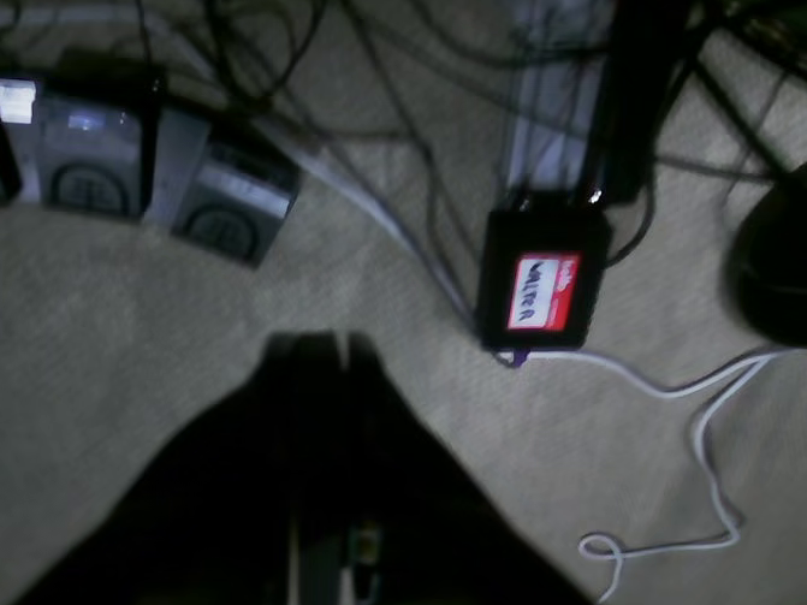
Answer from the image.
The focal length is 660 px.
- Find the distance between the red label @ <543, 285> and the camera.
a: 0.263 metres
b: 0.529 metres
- b
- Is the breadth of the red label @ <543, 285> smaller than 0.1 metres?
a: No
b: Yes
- b
